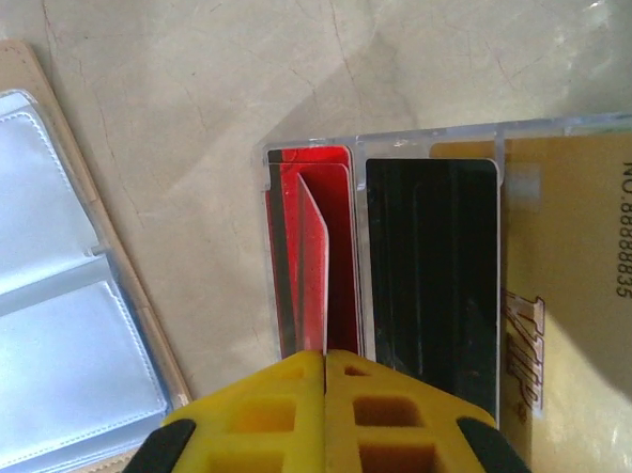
- offset from gripper axis to the black card at (433, 208): 3 cm to the right / 3 cm up
- L/R of the yellowish-tan card at (583, 221) w.r.t. gripper: Right
- viewer distance to the yellowish-tan card at (583, 221): 8 cm
